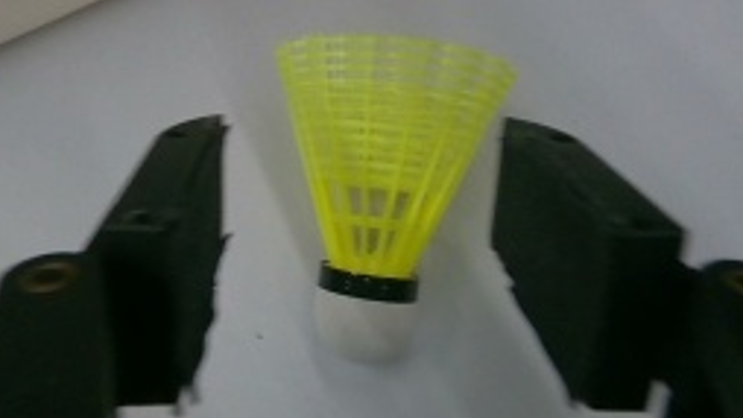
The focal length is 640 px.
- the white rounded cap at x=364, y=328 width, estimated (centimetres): 2.5
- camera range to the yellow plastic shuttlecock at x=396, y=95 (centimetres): 15.9
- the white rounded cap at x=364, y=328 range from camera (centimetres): 16.5
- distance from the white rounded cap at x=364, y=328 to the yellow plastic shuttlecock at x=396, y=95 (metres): 0.061
